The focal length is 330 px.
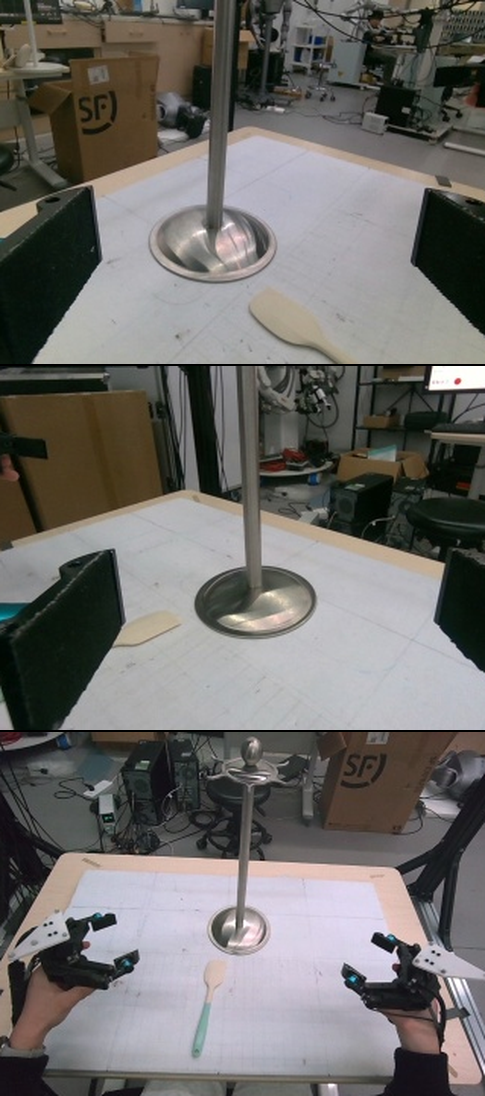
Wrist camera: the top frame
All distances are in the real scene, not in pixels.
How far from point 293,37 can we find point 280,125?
2369mm

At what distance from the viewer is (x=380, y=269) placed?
0.373 meters

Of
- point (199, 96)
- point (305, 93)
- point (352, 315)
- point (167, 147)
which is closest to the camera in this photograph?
point (352, 315)

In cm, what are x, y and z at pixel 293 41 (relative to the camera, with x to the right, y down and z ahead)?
(75.8, -212.2, 502.0)

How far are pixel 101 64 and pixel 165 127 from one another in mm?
1197

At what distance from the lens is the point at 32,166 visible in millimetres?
1842

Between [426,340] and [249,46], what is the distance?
160.97 inches

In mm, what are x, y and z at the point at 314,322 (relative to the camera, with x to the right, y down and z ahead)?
(64, 125, 297)

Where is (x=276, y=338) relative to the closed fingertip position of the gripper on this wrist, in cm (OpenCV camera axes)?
(2.5, 12.4, 16.3)

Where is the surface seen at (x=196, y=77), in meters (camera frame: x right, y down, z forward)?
(-0.495, -1.099, 3.457)

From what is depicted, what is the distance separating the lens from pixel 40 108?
5.241 feet

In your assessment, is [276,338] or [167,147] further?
[167,147]

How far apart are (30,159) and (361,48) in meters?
4.776

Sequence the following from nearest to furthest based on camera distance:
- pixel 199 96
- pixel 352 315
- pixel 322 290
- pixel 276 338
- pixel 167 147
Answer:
1. pixel 276 338
2. pixel 352 315
3. pixel 322 290
4. pixel 167 147
5. pixel 199 96

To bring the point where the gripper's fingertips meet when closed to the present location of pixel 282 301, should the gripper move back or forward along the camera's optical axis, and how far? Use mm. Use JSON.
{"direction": "forward", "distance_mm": 201}

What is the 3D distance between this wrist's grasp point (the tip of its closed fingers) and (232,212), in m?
0.328

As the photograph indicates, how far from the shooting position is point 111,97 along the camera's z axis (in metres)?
1.709

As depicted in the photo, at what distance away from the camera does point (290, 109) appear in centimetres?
387.0

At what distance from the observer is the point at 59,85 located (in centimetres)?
162.2

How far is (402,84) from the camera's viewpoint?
3.295 meters

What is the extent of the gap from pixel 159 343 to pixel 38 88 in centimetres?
178.7

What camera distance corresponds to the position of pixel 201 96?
137.12 inches

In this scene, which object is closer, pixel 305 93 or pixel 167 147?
pixel 167 147

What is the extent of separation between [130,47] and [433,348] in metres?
3.251

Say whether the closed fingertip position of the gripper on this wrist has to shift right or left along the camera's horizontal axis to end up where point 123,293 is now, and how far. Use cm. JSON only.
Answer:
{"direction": "left", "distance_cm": 11.5}

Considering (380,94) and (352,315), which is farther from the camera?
(380,94)

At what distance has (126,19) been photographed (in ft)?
9.254
